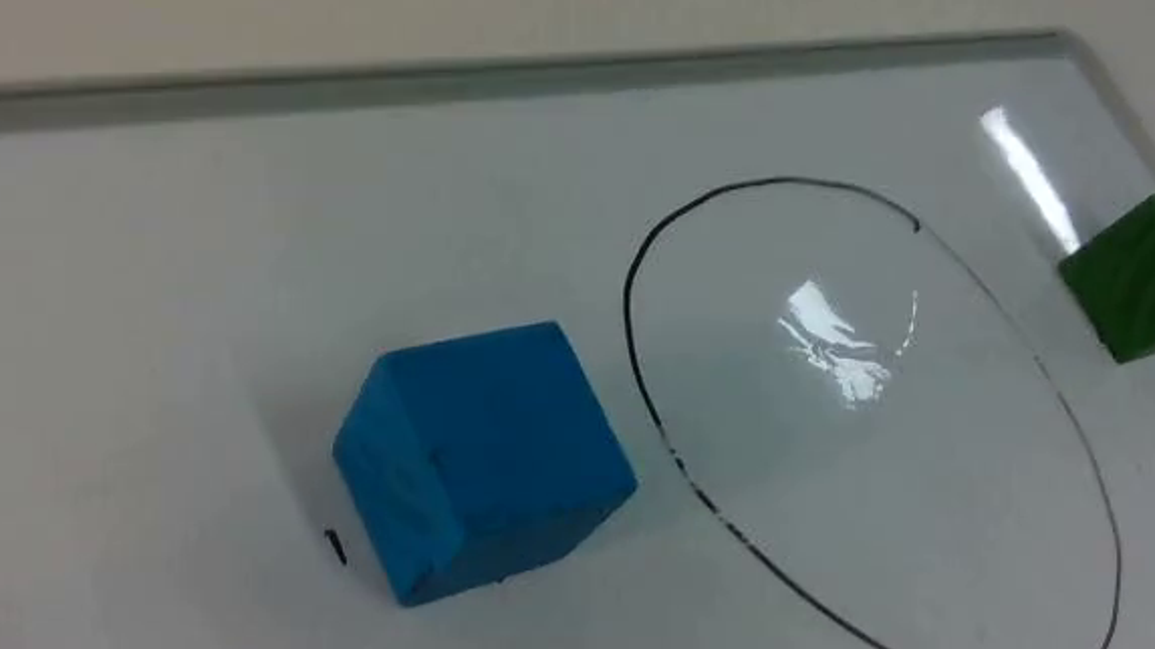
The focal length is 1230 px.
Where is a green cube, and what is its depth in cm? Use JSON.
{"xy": [1151, 267], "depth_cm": 48.1}
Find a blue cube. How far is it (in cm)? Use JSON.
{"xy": [484, 454], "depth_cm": 28.1}
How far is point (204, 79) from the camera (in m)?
0.37
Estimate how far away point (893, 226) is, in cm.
47.6
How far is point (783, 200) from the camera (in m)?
0.46
